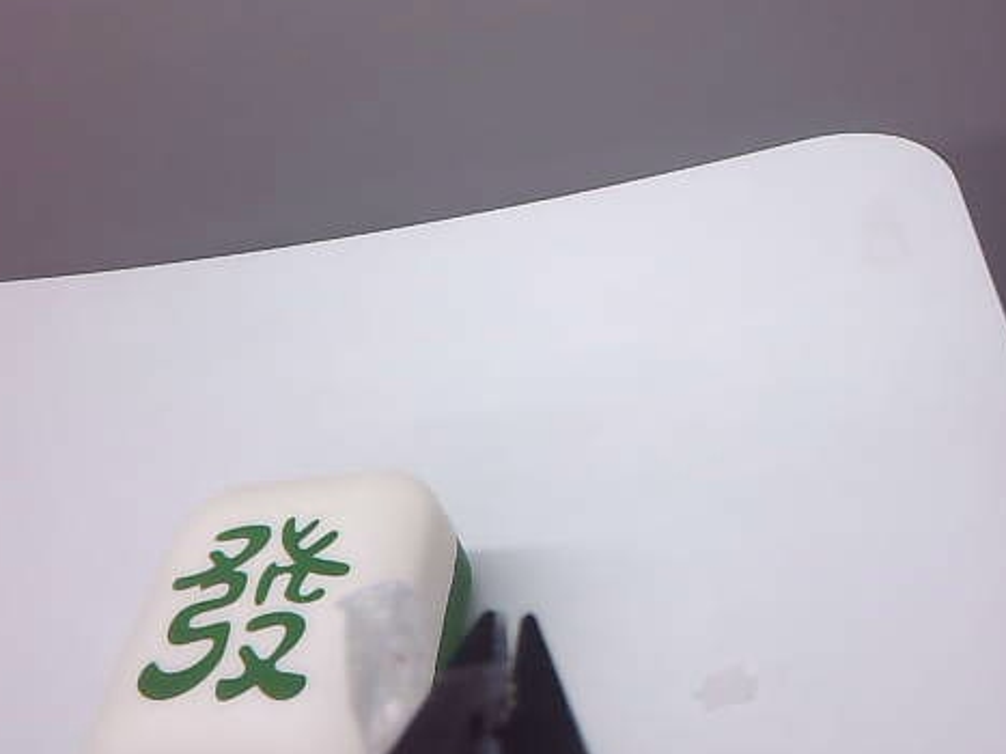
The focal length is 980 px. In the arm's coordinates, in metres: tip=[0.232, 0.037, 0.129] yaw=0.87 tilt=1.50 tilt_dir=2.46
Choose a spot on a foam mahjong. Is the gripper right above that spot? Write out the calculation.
Foam mahjong: at (274, 619)
Where the gripper would land: below the image
Gap right in the image ≈ -0.112 m
Gap up in the image ≈ 0.098 m
Image right, in the arm's axes = (cos(yaw), sin(yaw)) = (cos(0.87), sin(0.87)) = (0.645, 0.764)
Image up, in the arm's axes = (-sin(yaw), cos(yaw)) = (-0.764, 0.645)
Move = gap right · image right + gap up · image up = -0.112 · (0.645, 0.764) + 0.098 · (-0.764, 0.645) = (-0.147, -0.022) m
New position = tip + move = (0.232, 0.037) + (-0.147, -0.022) = (0.085, 0.015) m
Length of the move = √((-0.147)² + (-0.022)²) = 0.149 m
Lined up (within 0.02 m)? 0.149 ≥ 0.02, so no
